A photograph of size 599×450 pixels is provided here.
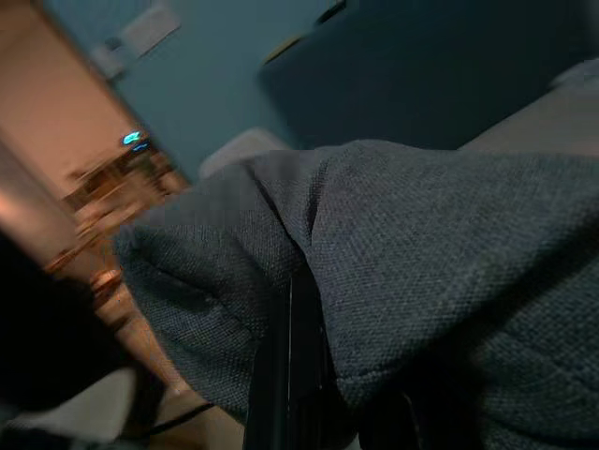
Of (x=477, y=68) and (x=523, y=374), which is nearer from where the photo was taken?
(x=523, y=374)

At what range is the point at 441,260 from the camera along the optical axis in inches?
2.47

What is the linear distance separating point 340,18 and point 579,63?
22.26 inches

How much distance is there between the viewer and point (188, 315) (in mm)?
93

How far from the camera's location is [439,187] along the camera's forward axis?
0.239ft

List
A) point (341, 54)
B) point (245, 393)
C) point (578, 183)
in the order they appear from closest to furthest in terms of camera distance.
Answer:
point (578, 183) < point (245, 393) < point (341, 54)

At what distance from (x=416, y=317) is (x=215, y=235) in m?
0.058

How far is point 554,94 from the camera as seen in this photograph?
36.04 inches

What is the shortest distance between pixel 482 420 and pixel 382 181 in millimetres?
50

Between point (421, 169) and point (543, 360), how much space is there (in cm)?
4.1

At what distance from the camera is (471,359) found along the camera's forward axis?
0.065m

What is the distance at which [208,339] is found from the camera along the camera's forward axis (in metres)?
0.091

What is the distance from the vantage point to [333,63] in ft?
2.850

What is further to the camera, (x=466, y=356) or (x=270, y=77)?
(x=270, y=77)

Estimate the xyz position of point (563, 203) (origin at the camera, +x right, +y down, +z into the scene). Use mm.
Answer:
(43, -3, 61)

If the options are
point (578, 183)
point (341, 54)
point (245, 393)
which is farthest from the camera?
point (341, 54)

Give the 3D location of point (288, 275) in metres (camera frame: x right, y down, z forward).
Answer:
(-0.003, 0.014, 0.097)

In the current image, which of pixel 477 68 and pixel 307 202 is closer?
pixel 307 202

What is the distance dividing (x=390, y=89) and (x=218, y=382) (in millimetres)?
897

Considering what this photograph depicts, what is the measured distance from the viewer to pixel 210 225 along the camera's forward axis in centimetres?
10.4

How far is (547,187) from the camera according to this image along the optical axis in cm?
6.4

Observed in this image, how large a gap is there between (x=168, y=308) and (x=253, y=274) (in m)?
0.023

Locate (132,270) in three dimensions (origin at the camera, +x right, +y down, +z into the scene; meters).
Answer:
(-0.041, 0.012, 0.092)
